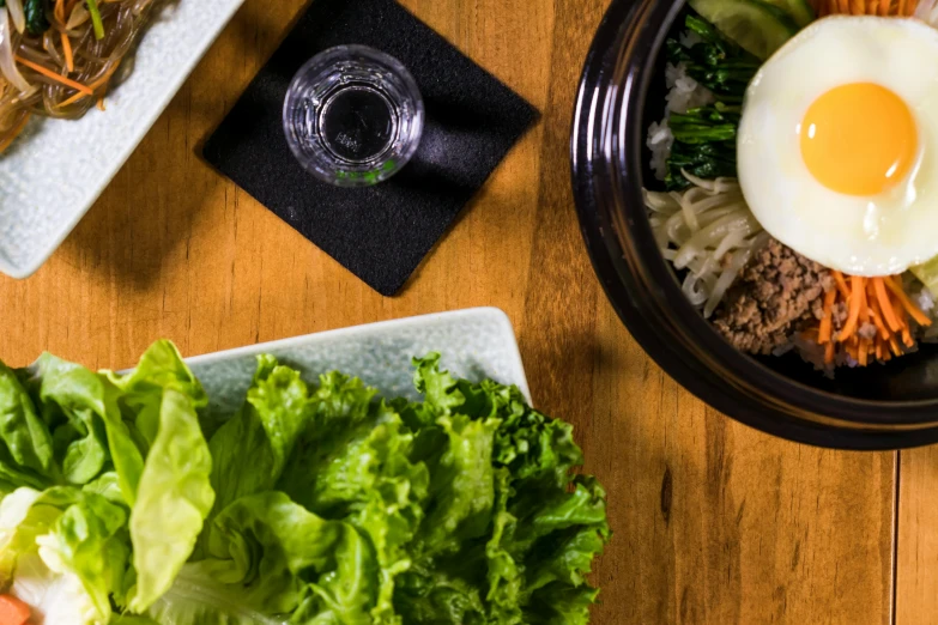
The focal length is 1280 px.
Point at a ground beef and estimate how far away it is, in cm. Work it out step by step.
Position in the image: (773, 299)
Endpoints: (727, 339), (816, 262)
Apparent size = sqrt((816 - 727)**2 + (339 - 262)**2) = 118 px
True size ~ 4.0 cm
Distance from the camera = focal length * true size / apparent size = 1280 * 4.0 / 118 = 43.4 cm
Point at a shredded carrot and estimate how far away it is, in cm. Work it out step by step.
Position in the image: (866, 320)
Endpoints: (800, 332), (924, 313)
Apparent size = sqrt((924 - 800)**2 + (332 - 313)**2) = 125 px
True size ~ 4.3 cm
Distance from the camera = focal length * true size / apparent size = 1280 * 4.3 / 125 = 44.0 cm
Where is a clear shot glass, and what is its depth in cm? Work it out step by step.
Position in the image: (353, 116)
Endpoints: (342, 46), (364, 186)
Apparent size = sqrt((364 - 342)**2 + (186 - 46)**2) = 142 px
True size ~ 5.4 cm
Distance from the camera = focal length * true size / apparent size = 1280 * 5.4 / 142 = 48.7 cm
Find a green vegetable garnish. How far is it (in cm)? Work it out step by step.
Position in the image: (714, 119)
Endpoints: (685, 187), (716, 30)
Apparent size = sqrt((716 - 685)**2 + (187 - 30)**2) = 160 px
True size ~ 5.4 cm
Distance from the camera = focal length * true size / apparent size = 1280 * 5.4 / 160 = 43.2 cm
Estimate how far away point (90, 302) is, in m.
0.49
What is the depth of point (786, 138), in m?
0.43
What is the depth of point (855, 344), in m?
0.44
